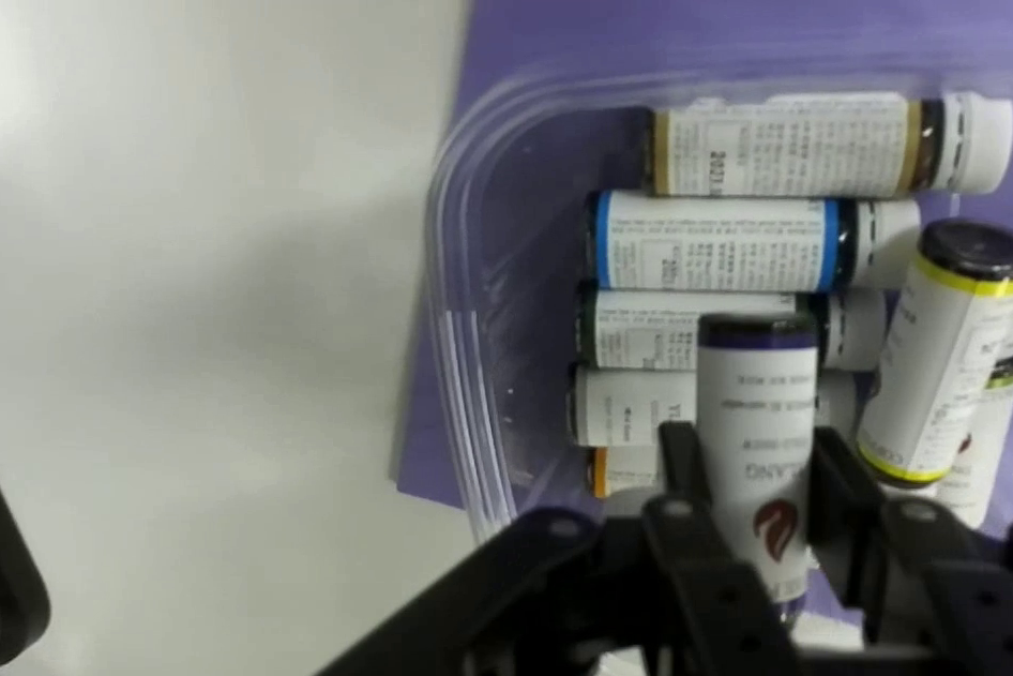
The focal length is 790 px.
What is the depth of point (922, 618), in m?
0.105
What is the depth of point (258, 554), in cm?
31.4
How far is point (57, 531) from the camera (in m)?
0.321
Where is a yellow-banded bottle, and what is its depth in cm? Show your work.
Pixel: (946, 365)
Edges: (886, 336), (992, 371)
Span in the image = √((992 − 886)² + (371 − 336)²) = 112 px
True span ≈ 2.4 cm
Depth = focal length × true span / span in the image = 790 × 2.4 / 112 = 16.9 cm
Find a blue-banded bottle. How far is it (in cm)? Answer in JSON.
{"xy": [726, 240], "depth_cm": 18.3}
